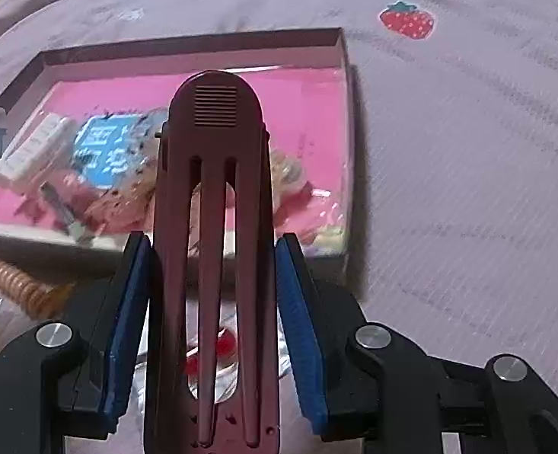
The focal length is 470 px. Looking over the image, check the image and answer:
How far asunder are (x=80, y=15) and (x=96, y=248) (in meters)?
0.40

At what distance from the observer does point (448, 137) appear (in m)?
0.32

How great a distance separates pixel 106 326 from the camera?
81 mm

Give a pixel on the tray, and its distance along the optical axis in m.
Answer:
[345,118], 0.324 m

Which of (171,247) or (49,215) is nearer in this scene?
(171,247)

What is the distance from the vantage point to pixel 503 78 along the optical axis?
347mm

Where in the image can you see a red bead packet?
(227,344)

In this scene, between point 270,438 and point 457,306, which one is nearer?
point 270,438

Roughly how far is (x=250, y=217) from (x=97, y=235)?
208mm

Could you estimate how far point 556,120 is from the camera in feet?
1.01

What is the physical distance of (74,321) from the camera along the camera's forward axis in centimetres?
8.3

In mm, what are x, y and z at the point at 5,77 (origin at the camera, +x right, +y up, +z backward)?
(-300, 156, -431)

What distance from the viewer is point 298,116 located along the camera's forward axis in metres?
0.35

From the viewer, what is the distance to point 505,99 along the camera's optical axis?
1.085ft

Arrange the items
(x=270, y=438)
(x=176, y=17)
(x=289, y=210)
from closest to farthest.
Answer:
(x=270, y=438) < (x=289, y=210) < (x=176, y=17)

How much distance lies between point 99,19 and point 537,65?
0.48m

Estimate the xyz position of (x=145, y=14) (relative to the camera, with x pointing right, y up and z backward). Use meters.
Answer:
(-0.154, 0.245, -0.487)

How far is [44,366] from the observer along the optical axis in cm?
6.8

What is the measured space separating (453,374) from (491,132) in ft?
0.91
